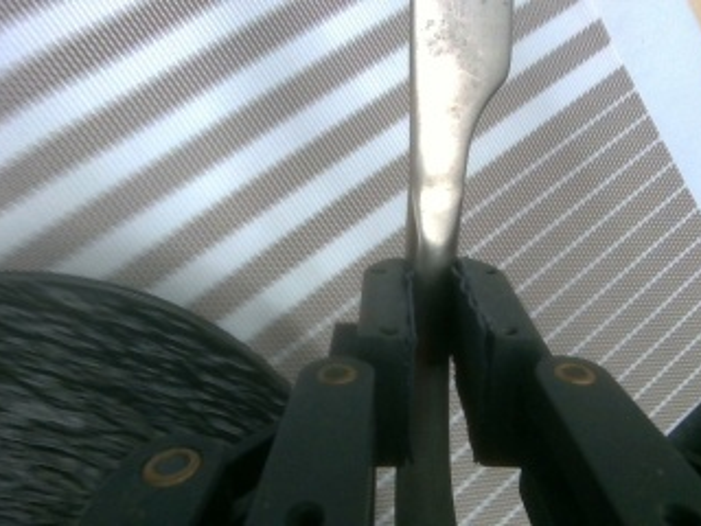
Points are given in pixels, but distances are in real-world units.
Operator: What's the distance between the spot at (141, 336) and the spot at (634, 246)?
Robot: Approximately 20.1 cm.
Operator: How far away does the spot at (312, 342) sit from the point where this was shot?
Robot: 17.8 cm from the camera.
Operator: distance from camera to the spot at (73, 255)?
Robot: 16.2 cm or so.
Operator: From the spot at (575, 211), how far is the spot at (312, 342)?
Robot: They're about 12.4 cm apart.
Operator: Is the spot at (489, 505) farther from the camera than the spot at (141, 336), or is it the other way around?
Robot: The spot at (489, 505) is the farther one.
